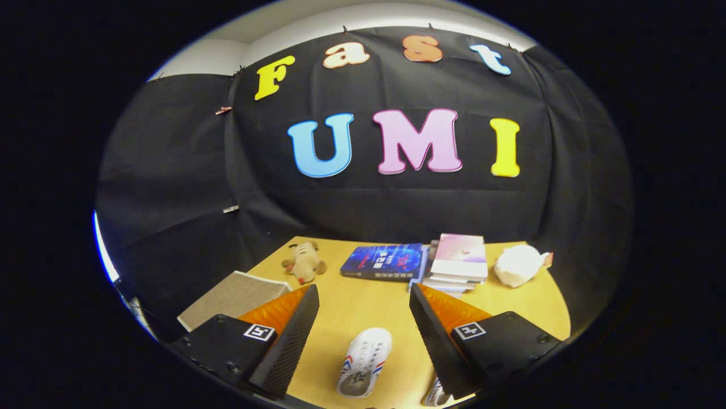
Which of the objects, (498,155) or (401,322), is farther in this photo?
(498,155)

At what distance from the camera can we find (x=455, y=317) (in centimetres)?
8.5

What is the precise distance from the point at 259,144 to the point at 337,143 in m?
0.522

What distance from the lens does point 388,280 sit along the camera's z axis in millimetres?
575

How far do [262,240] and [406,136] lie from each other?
106.5 centimetres

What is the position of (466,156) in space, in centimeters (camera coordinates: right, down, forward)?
(41.0, -26.3, 66.6)

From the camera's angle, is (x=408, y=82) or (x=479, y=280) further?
(x=408, y=82)

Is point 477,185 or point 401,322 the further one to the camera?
point 477,185

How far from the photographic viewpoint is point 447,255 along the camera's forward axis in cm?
52.8

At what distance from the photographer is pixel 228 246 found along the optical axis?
0.854m

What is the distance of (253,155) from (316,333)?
109.9 cm

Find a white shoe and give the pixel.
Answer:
(364, 362)

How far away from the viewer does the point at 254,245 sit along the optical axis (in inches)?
40.01

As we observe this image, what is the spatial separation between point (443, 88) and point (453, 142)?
0.287 metres

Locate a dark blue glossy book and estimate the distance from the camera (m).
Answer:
(383, 262), 0.600 m

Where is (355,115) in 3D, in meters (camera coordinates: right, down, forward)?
(-0.053, -0.488, 0.722)

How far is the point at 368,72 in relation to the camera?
24.55 inches

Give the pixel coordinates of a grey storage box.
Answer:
(232, 298)

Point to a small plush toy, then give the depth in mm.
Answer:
[305,262], 630 mm

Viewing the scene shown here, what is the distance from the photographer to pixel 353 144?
77.5 centimetres

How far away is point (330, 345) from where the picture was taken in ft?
1.062
